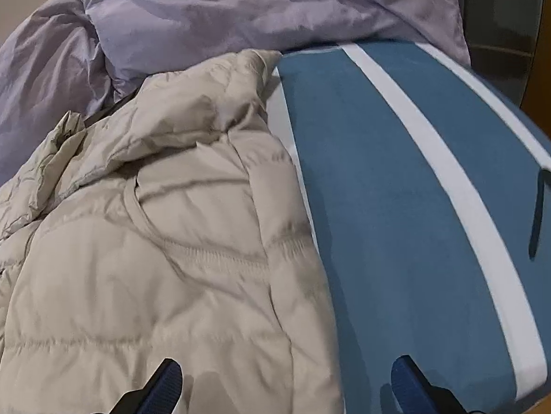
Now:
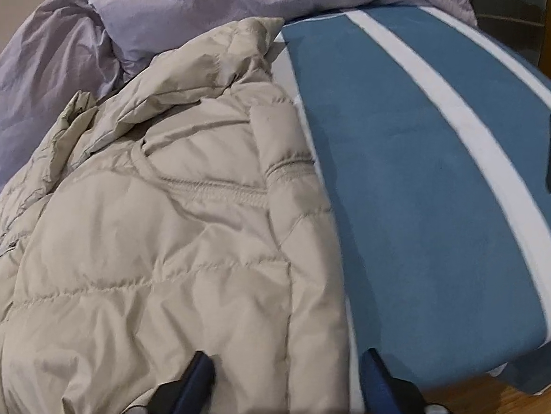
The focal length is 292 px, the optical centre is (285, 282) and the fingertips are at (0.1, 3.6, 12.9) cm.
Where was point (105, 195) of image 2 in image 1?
[100, 244]
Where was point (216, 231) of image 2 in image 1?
[217, 299]
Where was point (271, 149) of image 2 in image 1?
[273, 220]
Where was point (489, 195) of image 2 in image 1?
[475, 265]
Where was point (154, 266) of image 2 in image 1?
[154, 328]
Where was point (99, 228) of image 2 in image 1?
[95, 280]
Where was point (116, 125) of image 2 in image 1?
[108, 162]
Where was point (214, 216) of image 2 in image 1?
[214, 284]
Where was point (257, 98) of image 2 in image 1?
[256, 153]
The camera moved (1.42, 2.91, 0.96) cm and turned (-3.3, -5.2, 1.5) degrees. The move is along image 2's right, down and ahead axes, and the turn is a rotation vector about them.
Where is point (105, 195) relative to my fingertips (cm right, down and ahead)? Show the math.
Same point in image 1: (100, 244)
Lens distortion: too large to triangulate
Estimated depth ~ 17.3 cm
Right of the camera ~ -12.9 cm
Down from the camera ~ -6.2 cm
Offset = (right, down, depth) - fingertips = (-12.9, -6.2, 17.3) - (0.1, 3.6, 12.9) = (-13.0, -9.8, 4.4) cm
If I closed now, would that point be between the fingertips? no
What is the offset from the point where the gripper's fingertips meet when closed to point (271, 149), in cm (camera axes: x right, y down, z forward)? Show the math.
Same point in image 1: (273, 220)
Lens distortion: too large to triangulate
Estimated depth ~ 15.0 cm
Right of the camera ~ -0.8 cm
Down from the camera ~ -7.4 cm
Offset = (right, down, depth) - fingertips = (-0.8, -7.4, 15.0) - (0.1, 3.6, 12.9) = (-0.9, -11.0, 2.1) cm
If I closed now, would that point be between the fingertips? no
